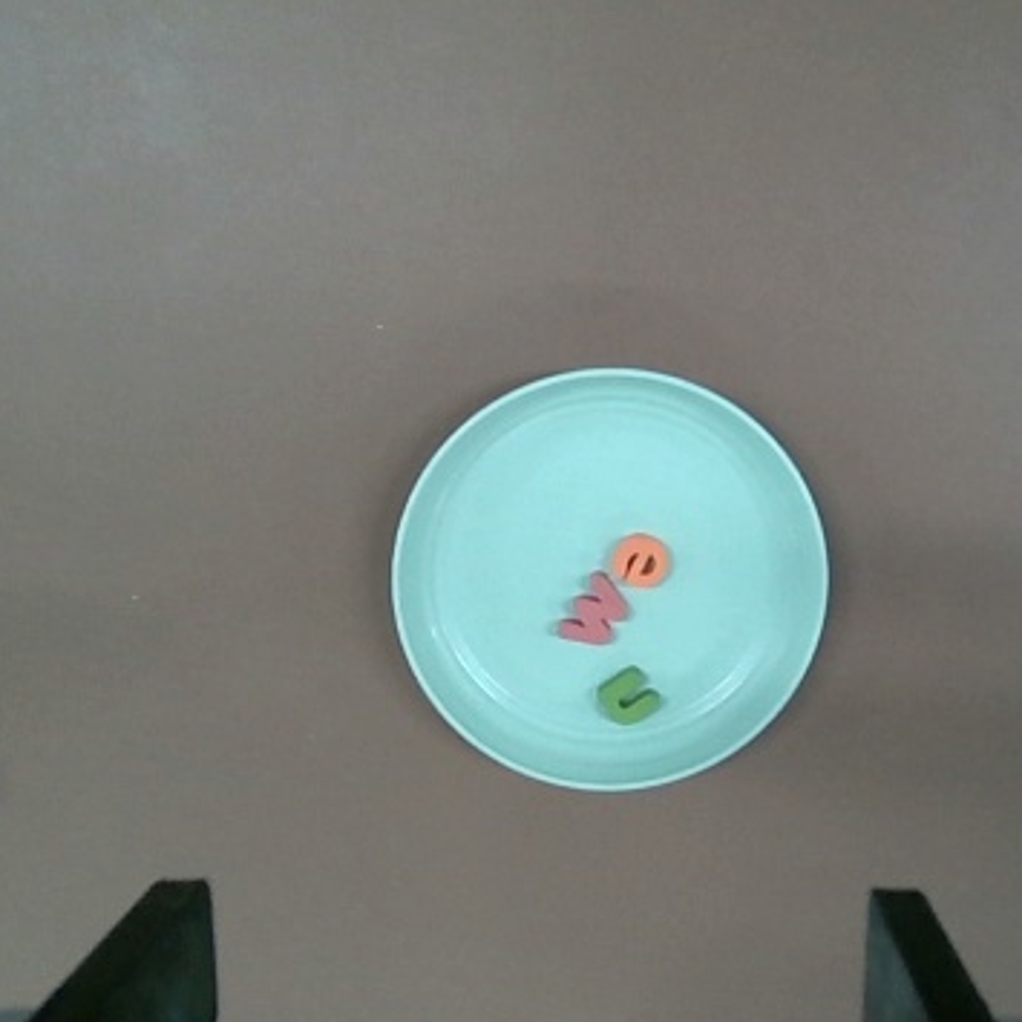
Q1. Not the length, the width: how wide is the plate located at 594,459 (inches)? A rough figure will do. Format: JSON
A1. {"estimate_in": 8}

